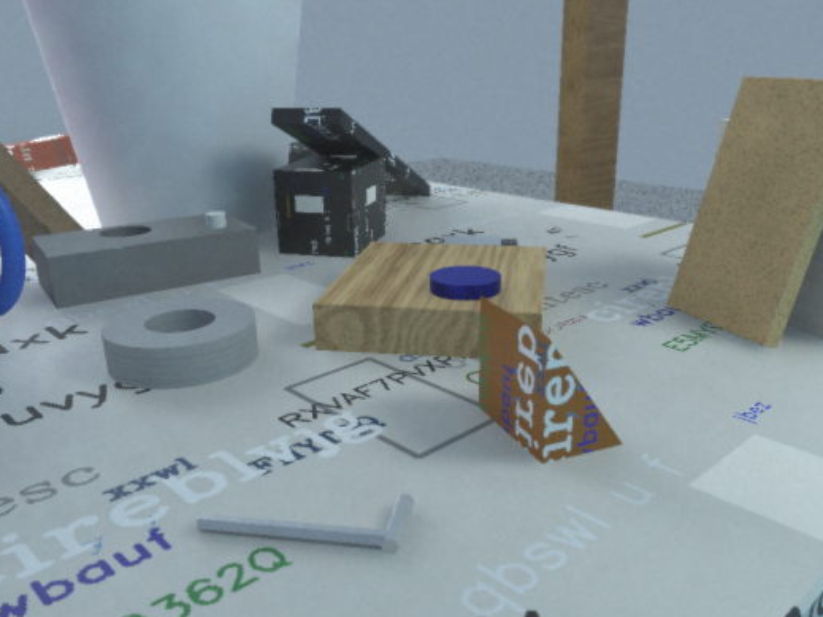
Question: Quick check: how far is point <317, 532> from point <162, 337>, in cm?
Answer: about 15 cm

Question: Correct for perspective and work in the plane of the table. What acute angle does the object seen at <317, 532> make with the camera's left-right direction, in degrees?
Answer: about 10°

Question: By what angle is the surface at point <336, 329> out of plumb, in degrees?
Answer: about 0°

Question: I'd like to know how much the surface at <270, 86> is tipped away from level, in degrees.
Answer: about 81°

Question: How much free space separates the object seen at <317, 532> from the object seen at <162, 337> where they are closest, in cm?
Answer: about 11 cm

